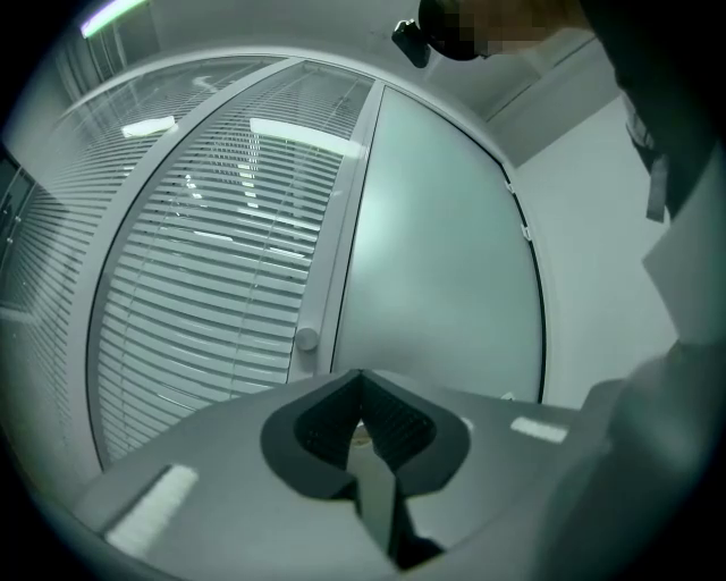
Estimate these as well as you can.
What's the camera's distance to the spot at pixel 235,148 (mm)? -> Approx. 220 mm
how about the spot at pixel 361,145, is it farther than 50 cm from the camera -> No
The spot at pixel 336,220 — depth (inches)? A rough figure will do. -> Approx. 10 in
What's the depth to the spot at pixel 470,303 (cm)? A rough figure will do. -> Approx. 34 cm
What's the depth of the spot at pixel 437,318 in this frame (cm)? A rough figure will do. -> Approx. 30 cm
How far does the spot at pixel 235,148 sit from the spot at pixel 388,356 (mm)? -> Approx. 461 mm
